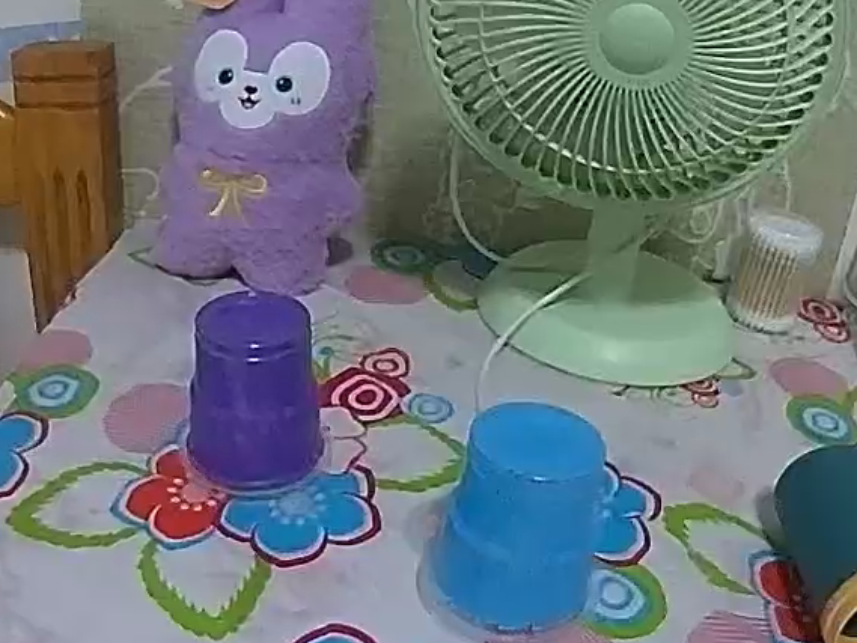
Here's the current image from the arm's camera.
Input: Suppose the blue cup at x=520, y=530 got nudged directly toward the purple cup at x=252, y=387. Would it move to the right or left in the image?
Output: left
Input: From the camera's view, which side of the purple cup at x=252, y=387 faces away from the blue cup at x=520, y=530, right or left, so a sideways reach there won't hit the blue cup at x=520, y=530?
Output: left
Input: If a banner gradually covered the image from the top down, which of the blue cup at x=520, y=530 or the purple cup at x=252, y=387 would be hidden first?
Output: the purple cup
